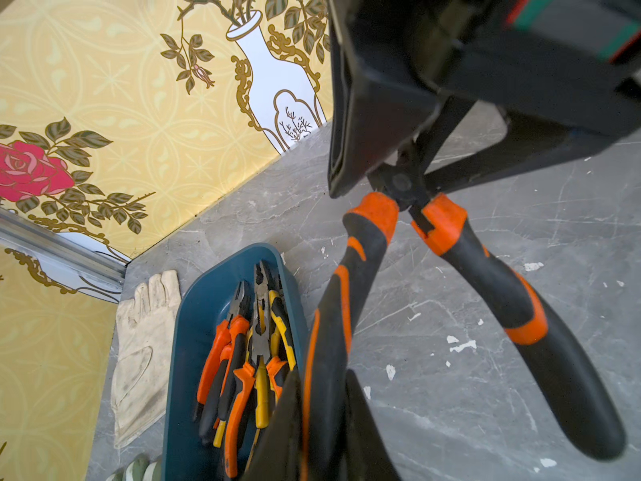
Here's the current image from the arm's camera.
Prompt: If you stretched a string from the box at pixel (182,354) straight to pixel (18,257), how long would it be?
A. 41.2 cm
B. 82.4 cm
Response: A

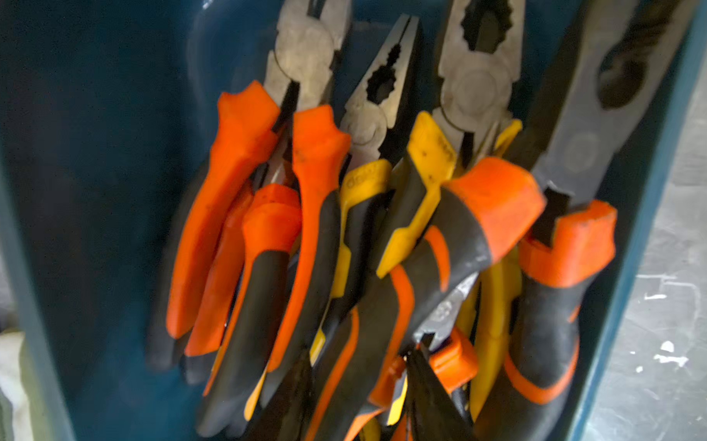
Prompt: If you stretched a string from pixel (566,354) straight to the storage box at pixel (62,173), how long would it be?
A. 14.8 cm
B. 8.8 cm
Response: A

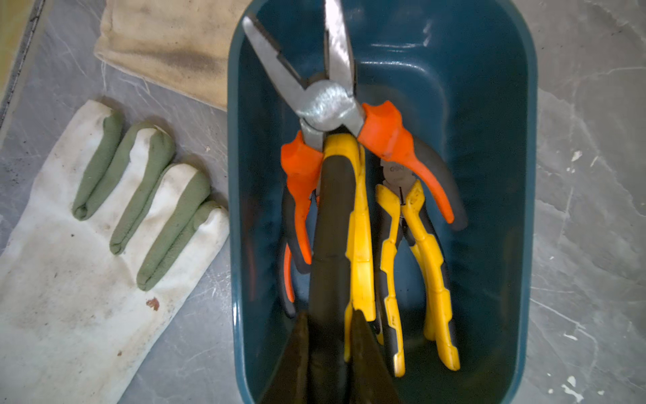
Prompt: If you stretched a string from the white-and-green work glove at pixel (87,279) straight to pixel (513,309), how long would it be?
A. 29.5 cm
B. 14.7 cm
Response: A

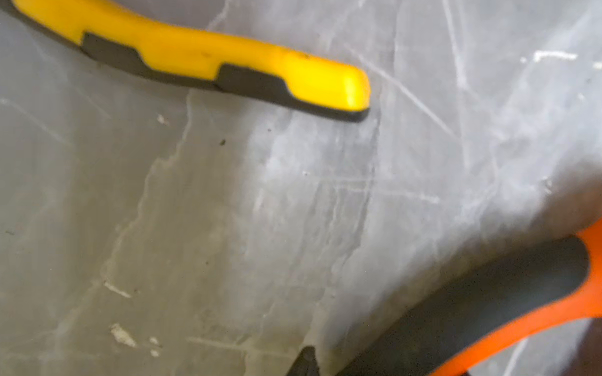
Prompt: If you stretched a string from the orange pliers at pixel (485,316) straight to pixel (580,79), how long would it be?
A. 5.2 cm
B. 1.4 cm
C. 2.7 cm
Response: A

